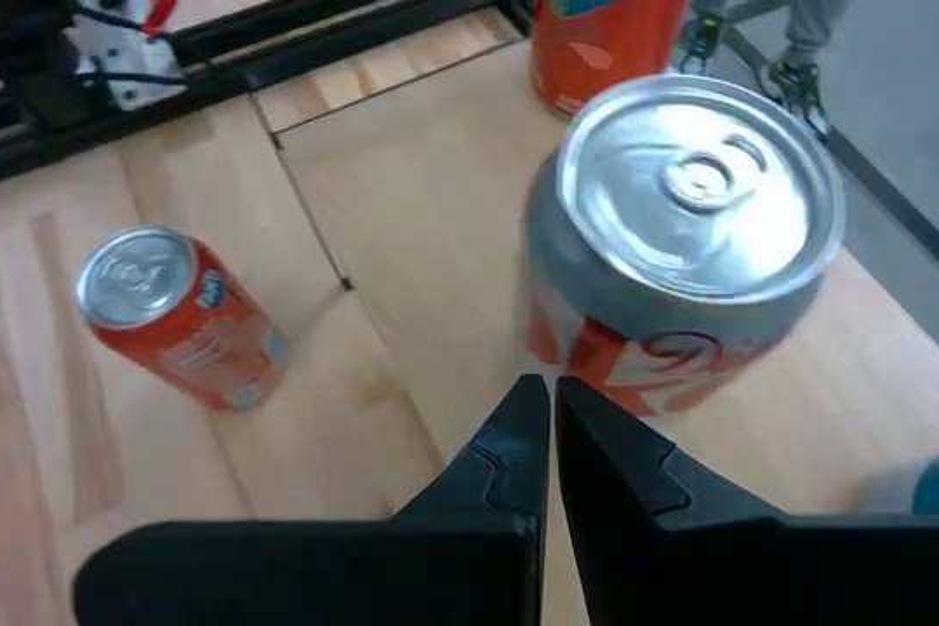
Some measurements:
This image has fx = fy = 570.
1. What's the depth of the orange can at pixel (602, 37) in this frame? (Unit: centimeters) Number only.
22.5
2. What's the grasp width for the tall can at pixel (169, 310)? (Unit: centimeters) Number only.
6.3
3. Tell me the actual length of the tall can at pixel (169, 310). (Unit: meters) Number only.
0.120
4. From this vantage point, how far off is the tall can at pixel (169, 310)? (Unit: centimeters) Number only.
25.3
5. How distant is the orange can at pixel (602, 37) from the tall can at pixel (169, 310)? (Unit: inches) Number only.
8.7
